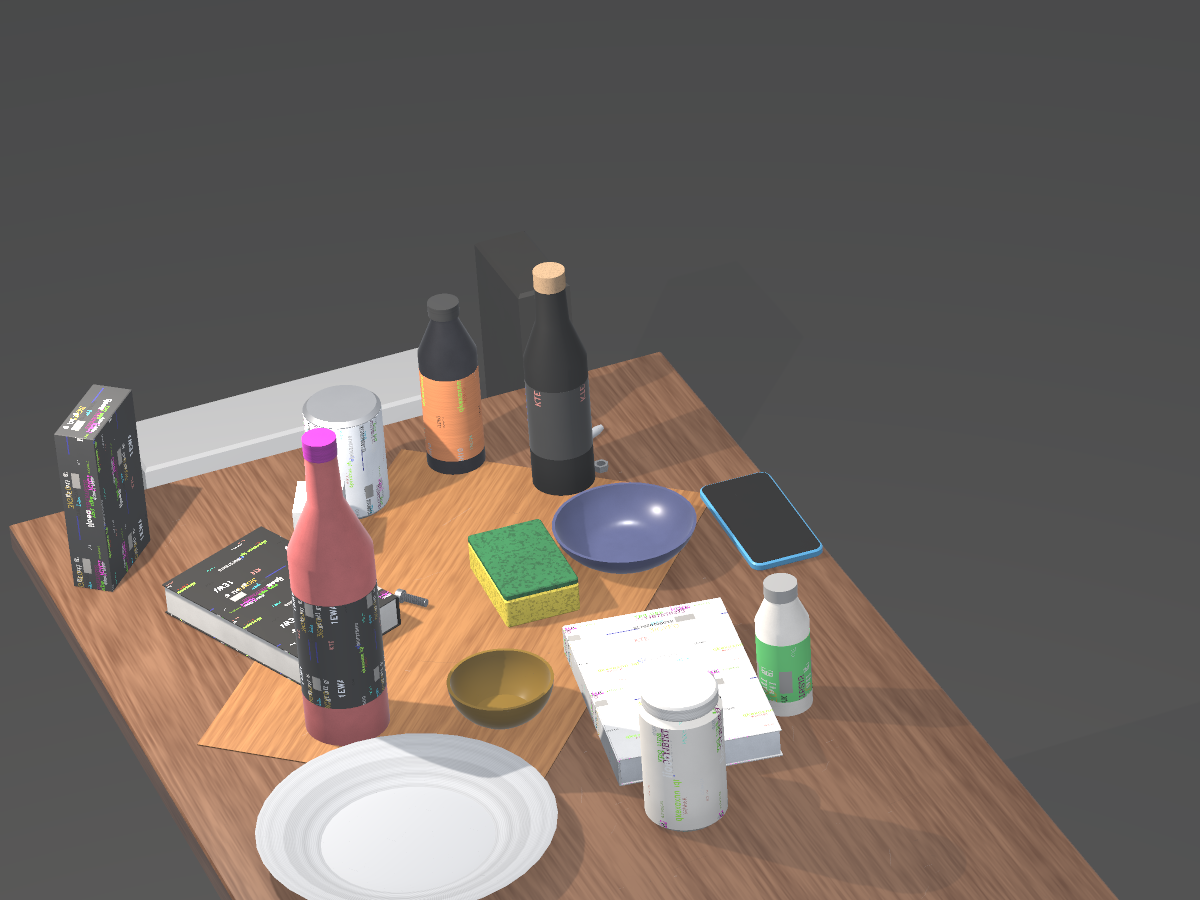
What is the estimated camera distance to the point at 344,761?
15.412 feet

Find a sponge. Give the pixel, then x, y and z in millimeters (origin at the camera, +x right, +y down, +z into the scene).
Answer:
(524,573), at (-69, 113, 4896)

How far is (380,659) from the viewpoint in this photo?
4.73m

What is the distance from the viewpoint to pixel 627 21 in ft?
25.81

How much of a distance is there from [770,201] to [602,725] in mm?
2767

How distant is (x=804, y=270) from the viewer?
23.751 ft

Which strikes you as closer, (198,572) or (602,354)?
(198,572)

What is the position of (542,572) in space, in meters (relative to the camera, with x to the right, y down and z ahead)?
(-0.053, 0.112, 4.896)

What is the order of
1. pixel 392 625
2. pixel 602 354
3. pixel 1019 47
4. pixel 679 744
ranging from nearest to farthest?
pixel 679 744 → pixel 392 625 → pixel 602 354 → pixel 1019 47

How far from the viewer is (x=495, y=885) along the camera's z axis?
4.53 meters

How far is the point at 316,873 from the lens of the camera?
4577 millimetres

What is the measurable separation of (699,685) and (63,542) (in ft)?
2.54

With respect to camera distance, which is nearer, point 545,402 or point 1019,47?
point 545,402

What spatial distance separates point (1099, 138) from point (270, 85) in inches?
47.73

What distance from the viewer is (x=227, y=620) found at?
15.978 feet

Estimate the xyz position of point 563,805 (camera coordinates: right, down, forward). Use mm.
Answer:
(-32, 309, 4656)

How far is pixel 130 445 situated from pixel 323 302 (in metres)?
2.28

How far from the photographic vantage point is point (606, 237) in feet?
24.09
